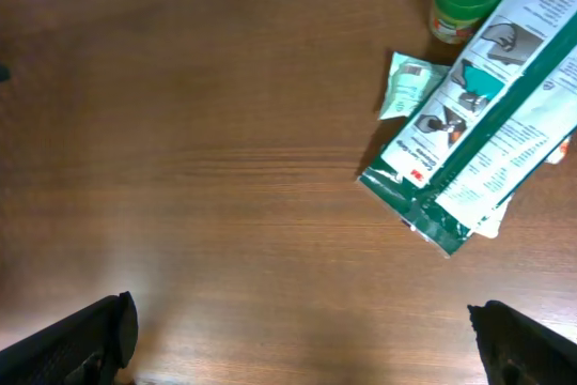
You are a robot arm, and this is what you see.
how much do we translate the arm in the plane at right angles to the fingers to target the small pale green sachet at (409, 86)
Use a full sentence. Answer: The in-plane displacement between the gripper axis and the small pale green sachet at (409, 86) amounts to 12.7 centimeters to the right and 1.5 centimeters up.
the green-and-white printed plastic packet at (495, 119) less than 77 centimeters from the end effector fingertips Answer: yep
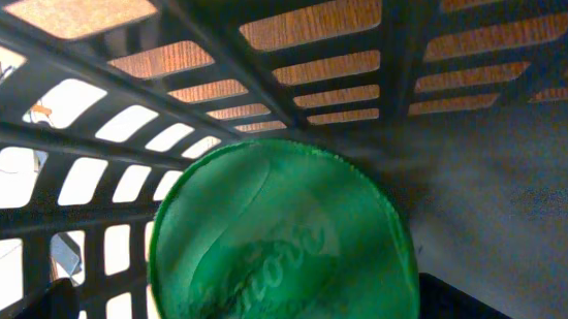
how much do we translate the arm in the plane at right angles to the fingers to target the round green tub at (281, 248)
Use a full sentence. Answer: The in-plane displacement between the gripper axis and the round green tub at (281, 248) amounts to 0.9 centimeters to the right and 2.3 centimeters up.
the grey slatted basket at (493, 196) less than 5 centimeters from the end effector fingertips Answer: nope
